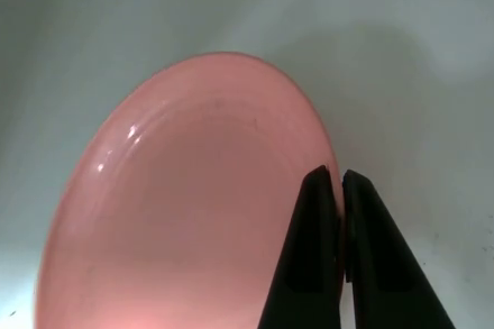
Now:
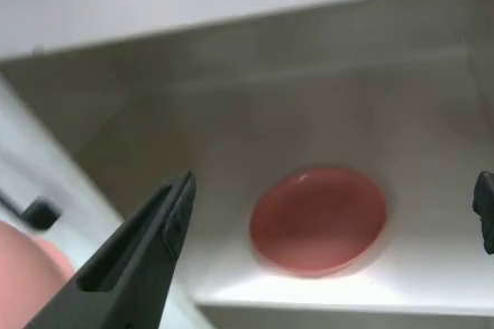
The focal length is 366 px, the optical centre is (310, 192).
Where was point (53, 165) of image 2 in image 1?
out of view
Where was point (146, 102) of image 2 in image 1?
out of view
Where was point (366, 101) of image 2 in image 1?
out of view
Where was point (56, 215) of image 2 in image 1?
out of view
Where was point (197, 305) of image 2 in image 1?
out of view
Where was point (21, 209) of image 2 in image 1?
out of view
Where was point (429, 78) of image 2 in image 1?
out of view
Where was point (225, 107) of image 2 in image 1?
out of view
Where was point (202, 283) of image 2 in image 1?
out of view
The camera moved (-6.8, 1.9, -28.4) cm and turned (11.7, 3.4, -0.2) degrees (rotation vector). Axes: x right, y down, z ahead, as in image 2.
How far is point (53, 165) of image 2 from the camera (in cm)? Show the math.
Same point in image 1: out of view, so can't triangulate
Depth by eye ≈ 25.1 cm
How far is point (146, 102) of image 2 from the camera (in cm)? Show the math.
Same point in image 1: out of view, so can't triangulate
Depth by eye ≈ 69.6 cm
